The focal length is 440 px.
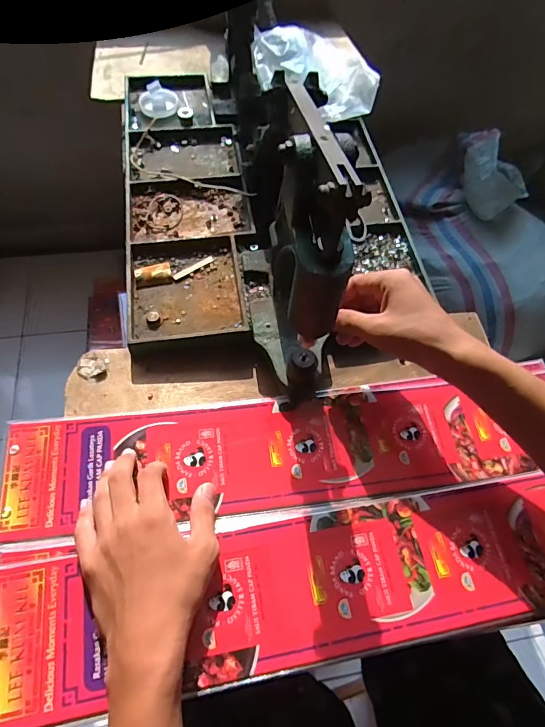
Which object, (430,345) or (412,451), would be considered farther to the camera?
(412,451)

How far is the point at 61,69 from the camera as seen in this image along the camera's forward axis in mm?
1211

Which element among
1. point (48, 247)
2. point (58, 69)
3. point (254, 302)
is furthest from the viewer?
point (48, 247)

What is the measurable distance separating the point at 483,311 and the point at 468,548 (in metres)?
0.920

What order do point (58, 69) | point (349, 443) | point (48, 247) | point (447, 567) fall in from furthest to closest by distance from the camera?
point (48, 247) → point (58, 69) → point (349, 443) → point (447, 567)

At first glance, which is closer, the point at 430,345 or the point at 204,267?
the point at 430,345

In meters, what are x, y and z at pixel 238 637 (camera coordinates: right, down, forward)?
(-0.027, 0.215, 0.349)

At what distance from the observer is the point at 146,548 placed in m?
0.334

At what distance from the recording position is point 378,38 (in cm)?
113.0

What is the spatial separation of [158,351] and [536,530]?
41.5 centimetres

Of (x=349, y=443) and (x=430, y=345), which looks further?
(x=349, y=443)

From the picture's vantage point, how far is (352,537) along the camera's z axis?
1.279ft

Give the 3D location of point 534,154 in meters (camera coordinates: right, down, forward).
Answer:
(0.894, -0.715, 1.520)

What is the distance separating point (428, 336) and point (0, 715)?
16.68 inches

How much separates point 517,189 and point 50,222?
1.376m

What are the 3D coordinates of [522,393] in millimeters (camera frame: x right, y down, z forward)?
(197, 24, 351)

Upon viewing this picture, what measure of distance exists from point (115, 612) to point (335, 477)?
219 mm

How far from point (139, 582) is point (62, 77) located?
1.389 meters

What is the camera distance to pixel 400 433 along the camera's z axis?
0.463 metres

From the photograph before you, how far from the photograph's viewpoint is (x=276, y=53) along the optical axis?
0.715 meters

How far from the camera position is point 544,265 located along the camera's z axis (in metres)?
1.201

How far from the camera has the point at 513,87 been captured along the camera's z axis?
1.245 meters

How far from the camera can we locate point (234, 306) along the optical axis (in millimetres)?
516
